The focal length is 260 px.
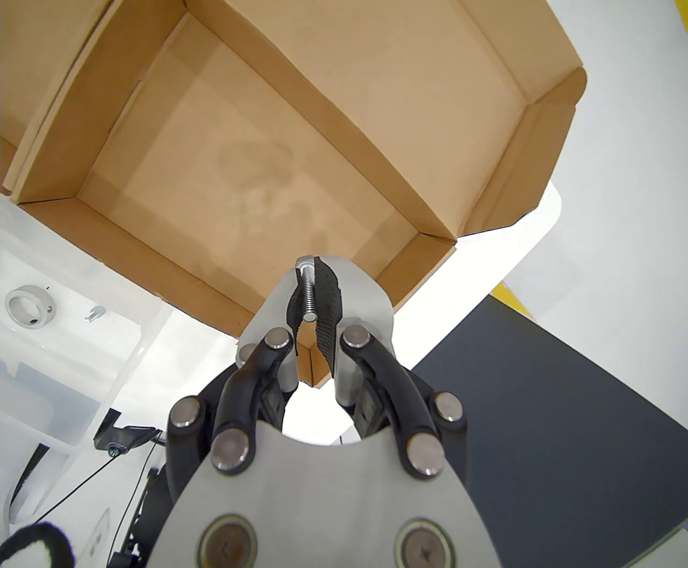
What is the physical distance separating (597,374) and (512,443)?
303 mm

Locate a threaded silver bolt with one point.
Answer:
(308, 291)

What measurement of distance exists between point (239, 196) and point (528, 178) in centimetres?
27.6

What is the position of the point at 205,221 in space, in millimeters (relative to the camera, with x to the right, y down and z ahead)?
(-129, -56, 269)

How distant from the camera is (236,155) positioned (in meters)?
0.250

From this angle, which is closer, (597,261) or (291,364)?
(291,364)

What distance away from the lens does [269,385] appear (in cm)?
7.9

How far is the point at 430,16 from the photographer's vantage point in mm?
220

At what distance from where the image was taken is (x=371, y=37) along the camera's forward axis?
19.6 cm

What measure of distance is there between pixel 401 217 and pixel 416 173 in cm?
7.9

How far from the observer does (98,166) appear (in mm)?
239

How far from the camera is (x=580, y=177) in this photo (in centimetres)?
102.3

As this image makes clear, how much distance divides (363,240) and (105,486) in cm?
195.9

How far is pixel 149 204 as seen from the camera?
0.256 m

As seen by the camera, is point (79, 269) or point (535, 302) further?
point (535, 302)

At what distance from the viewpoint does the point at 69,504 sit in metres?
1.251

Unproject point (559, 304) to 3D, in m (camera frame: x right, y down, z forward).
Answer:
(1.234, 0.155, 1.289)

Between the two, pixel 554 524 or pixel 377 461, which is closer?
pixel 377 461
